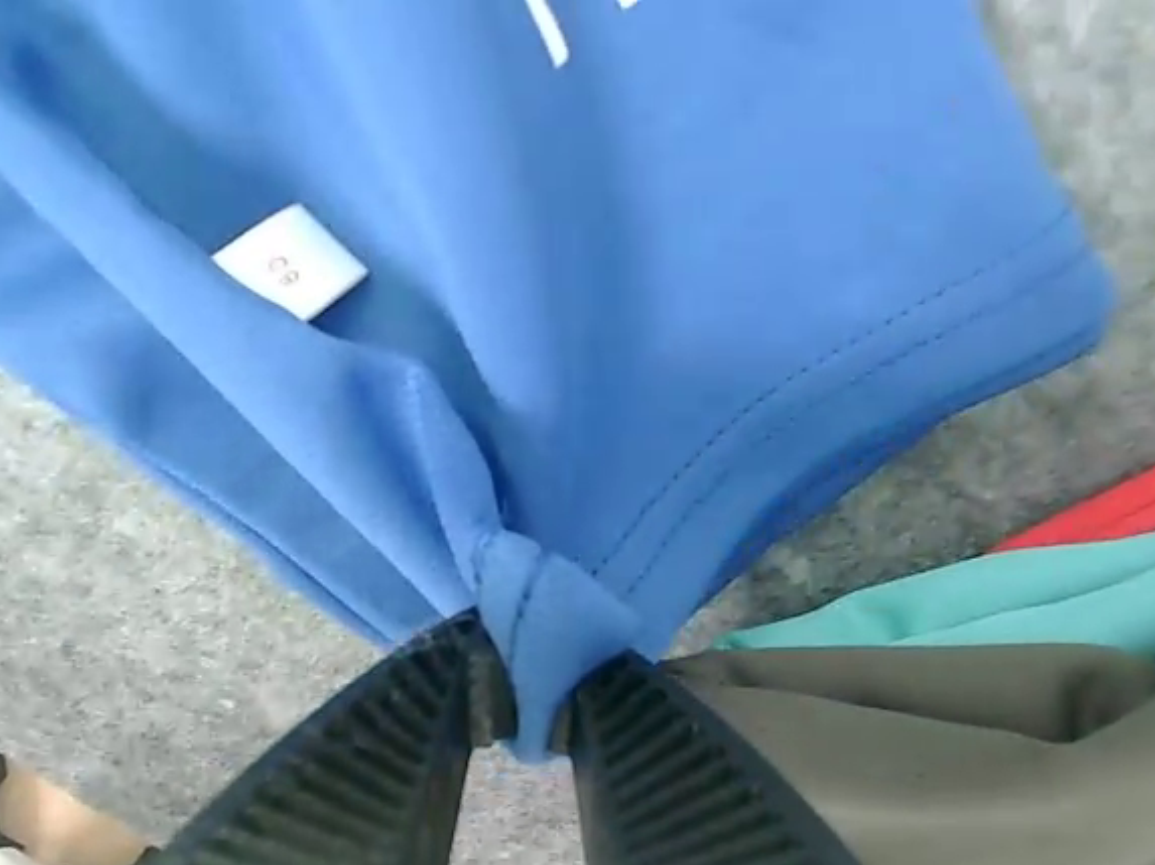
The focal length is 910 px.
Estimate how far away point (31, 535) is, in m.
0.174
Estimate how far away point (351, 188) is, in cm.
14.0
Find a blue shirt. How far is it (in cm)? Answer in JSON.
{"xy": [595, 301], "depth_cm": 14.3}
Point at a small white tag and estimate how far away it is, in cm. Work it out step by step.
Pixel: (291, 259)
Edges: (253, 228), (331, 306)
Size in pixels = √((331 − 253)² + (306 − 228)²) = 110 px
Physical size ≈ 1.6 cm
Distance from the camera = focal length × physical size / size in pixels = 910 × 1.6 / 110 = 13.2 cm
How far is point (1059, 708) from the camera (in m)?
0.137
